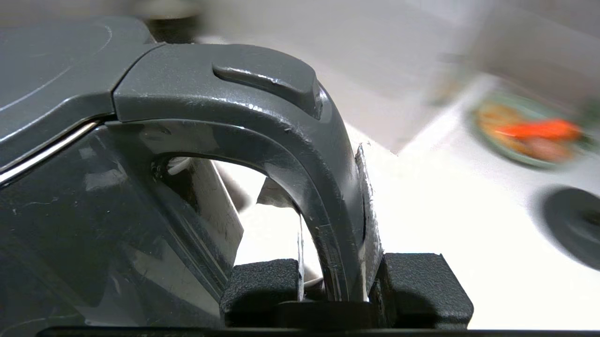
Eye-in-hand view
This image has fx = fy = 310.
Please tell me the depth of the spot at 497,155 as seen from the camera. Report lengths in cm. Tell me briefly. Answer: Maybe 54.0 cm.
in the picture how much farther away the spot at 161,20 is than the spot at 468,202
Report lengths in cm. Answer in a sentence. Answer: Depth difference is 10.5 cm.
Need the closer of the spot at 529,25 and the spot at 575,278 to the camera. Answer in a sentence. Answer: Pretty sure it's the spot at 575,278.
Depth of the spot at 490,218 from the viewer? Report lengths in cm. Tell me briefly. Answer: Roughly 45.1 cm from the viewpoint.
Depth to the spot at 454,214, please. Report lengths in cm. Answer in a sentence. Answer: It's 44.9 cm away.
